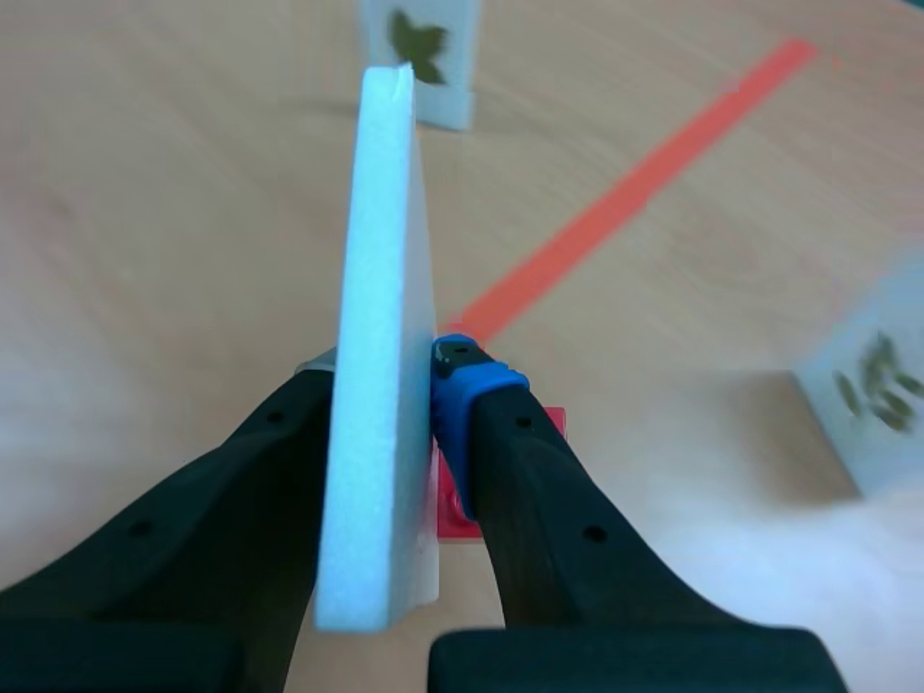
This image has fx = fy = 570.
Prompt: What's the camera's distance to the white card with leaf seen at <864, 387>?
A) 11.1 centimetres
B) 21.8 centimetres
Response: B)

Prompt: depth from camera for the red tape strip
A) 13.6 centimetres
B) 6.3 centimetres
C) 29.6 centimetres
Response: C)

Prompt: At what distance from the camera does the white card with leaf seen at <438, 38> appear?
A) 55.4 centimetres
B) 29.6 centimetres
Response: B)

